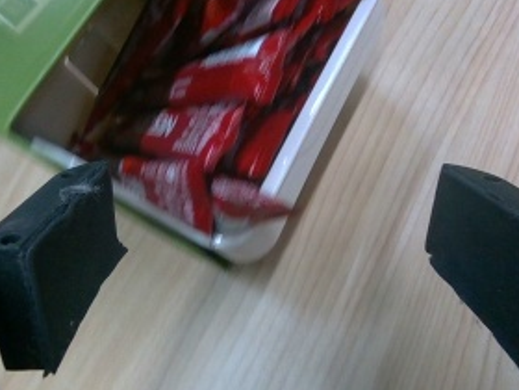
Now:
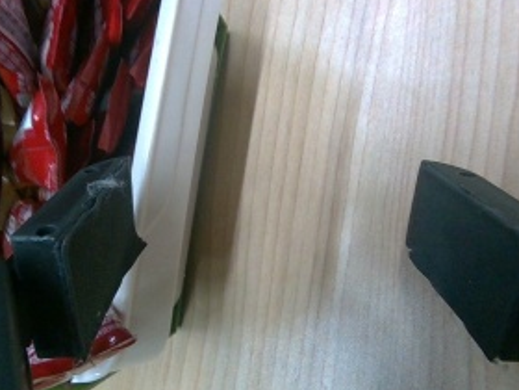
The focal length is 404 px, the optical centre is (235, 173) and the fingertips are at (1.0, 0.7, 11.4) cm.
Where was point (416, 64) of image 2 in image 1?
[494, 125]
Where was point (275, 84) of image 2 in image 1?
[373, 110]
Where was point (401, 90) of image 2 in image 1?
[478, 139]
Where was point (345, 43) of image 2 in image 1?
[441, 96]
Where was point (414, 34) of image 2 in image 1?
[497, 105]
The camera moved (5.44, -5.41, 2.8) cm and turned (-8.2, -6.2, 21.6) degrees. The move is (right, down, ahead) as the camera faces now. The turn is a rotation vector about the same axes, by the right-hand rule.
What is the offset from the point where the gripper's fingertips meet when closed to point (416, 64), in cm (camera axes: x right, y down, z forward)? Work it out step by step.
Same point in image 1: (494, 125)
Lens distortion: small
Without the rotation = (494, 125) rotated by (8.2, 6.2, -21.6) degrees = (521, -54)
Parallax in y = -54 − 64 = -118 px
Pixels from centre = -54 − 173 = -227 px
Depth = (focal length × move down − pixels from centre × move ahead) / parallax = (404 × (-5.41) − (-227) × 2.8) / (-118) = (-2185.64 − (-635.6)) / (-118) = -1550.04 / (-118) = 13.1 cm
Right of the camera = (x − centre x) × depth / focal length = (416 − 235) × 13.1 / 404 = 5.9 cm
Down from the camera = (y − centre y) × depth / focal length = (64 − 173) × 13.1 / 404 = -3.5 cm
Offset = (right, down, depth) − fingertips = (5.9, -3.5, 13.1) − (1.0, 0.7, 11.4) = (4.9, -4.2, 1.7) cm
Between the fingers? no
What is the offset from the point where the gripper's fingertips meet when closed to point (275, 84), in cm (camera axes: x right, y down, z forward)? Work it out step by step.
Same point in image 1: (373, 110)
Lens distortion: small
Without the rotation = (373, 110) rotated by (8.2, 6.2, -21.6) degrees = (382, -14)
Parallax in x = 382 − 275 = 107 px
Pixels from centre = 382 − 235 = 147 px
Depth = (focal length × move right − pixels from centre × move ahead) / parallax = (404 × 5.44 − 147 × 2.8) / 107 = (2197.76 − 411.6) / 107 = 1786.16 / 107 = 16.7 cm
Right of the camera = (x − centre x) × depth / focal length = (275 − 235) × 16.7 / 404 = 1.7 cm
Down from the camera = (y − centre y) × depth / focal length = (84 − 173) × 16.7 / 404 = -3.7 cm
Offset = (right, down, depth) − fingertips = (1.7, -3.7, 16.7) − (1.0, 0.7, 11.4) = (0.7, -4.4, 5.3) cm
Between the fingers? no
